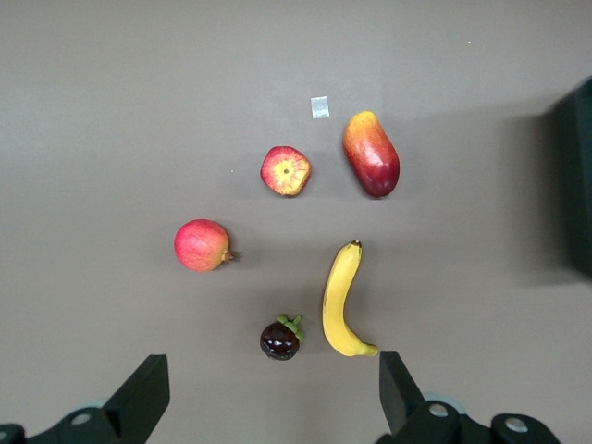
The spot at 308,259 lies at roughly 56 cm from the camera.
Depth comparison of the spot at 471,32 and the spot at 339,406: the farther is the spot at 339,406.
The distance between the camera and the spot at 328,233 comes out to 56 cm.
